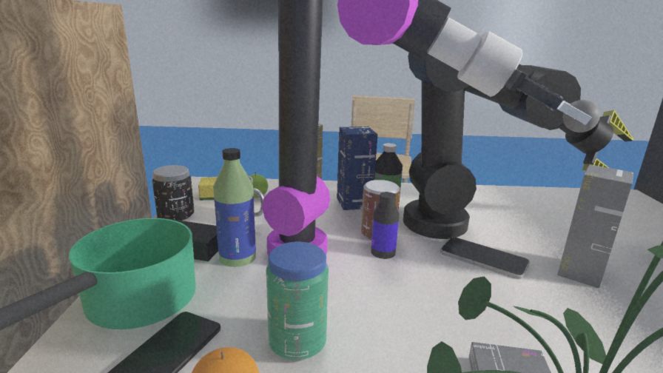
the phone located at <486, 257> further than 600 millimeters from cam
Write 1 for yes and 0 for no. 1
distance from camera to the bottle located at <234, 212>? In mm, please. It's 710 millimeters away.
Find the distance between the ball located at <586, 109> and the camera. In mm, please. 497 millimeters or so.
Say the depth of pixel <538, 220>. In mm, please. Depth: 967 millimeters.
Depth of pixel <59, 215> from the viewer? In mm, please. That's 812 millimeters.
From where this photo was taken, how far away is pixel <303, 54>? In mm, please. Approximately 635 millimeters.
